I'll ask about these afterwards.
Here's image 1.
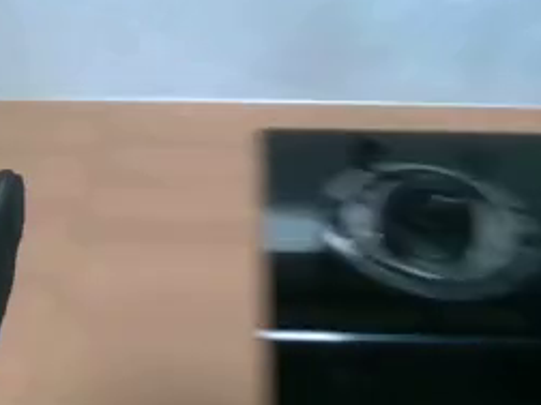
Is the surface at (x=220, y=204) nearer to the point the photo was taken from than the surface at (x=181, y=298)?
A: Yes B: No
B
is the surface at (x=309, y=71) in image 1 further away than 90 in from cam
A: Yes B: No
B
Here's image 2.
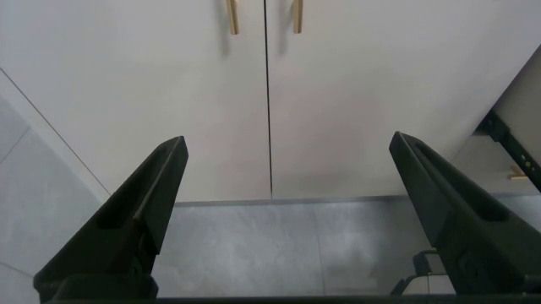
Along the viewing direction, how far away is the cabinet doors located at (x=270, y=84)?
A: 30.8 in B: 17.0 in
B
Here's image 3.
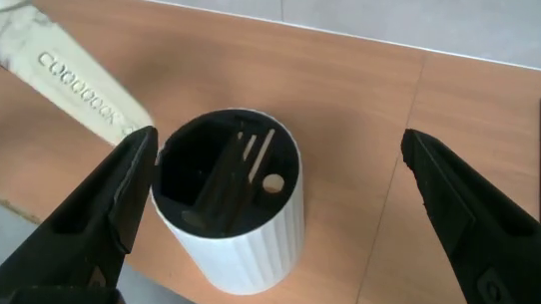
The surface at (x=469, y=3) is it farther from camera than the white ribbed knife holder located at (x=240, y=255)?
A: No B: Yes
B
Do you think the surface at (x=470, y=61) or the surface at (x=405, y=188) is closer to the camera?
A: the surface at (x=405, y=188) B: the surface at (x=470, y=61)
A
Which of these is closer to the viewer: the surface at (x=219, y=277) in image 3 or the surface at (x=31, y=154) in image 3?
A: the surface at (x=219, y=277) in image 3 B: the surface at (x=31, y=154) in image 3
A
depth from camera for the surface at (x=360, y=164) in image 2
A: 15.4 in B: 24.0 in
B
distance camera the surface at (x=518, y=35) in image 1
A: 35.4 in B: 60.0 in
A
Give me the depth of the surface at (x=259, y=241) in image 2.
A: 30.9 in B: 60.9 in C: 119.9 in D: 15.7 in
A
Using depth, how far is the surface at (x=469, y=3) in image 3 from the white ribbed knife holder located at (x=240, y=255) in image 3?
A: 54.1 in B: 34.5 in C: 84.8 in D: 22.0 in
D
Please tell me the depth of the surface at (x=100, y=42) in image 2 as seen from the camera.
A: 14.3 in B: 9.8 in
A
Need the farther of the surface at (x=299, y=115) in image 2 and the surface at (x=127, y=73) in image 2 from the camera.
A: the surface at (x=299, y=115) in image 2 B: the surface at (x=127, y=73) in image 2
A
